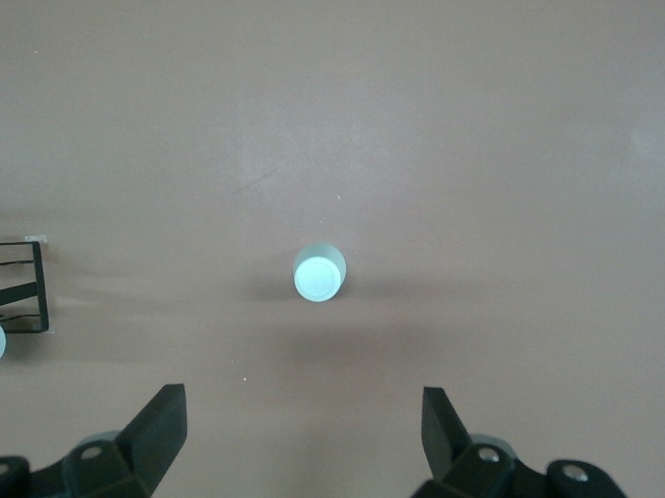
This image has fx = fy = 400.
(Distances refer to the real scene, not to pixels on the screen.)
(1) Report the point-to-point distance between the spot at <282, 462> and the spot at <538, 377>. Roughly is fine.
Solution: 403 mm.
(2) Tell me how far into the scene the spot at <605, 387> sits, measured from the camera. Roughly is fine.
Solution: 591 mm.
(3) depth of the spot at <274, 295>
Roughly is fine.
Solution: 575 mm.
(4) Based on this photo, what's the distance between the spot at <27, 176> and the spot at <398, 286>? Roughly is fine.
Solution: 542 mm.
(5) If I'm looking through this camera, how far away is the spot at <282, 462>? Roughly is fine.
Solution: 602 mm.
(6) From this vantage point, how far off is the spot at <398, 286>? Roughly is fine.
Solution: 575 mm.
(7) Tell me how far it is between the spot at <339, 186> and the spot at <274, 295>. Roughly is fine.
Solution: 179 mm.
